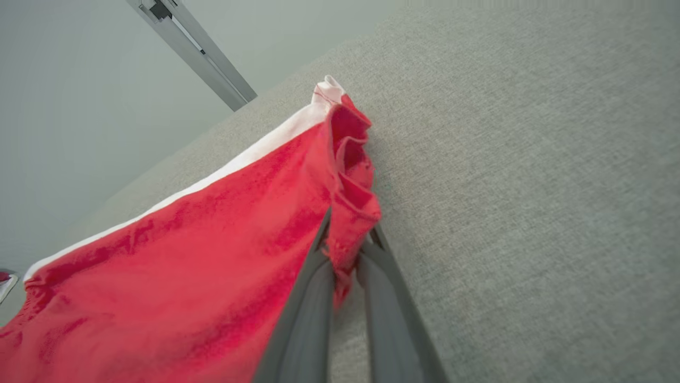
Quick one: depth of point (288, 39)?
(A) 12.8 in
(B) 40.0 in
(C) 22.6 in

(C)

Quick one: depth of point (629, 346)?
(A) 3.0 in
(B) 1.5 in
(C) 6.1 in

(A)

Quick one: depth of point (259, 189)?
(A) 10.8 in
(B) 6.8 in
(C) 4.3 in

(B)

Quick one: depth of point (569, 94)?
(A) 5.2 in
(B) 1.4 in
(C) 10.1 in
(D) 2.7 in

(A)

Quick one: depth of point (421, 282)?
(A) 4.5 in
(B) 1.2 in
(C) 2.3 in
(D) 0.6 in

(A)

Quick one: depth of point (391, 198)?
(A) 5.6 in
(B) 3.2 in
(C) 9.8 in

(A)

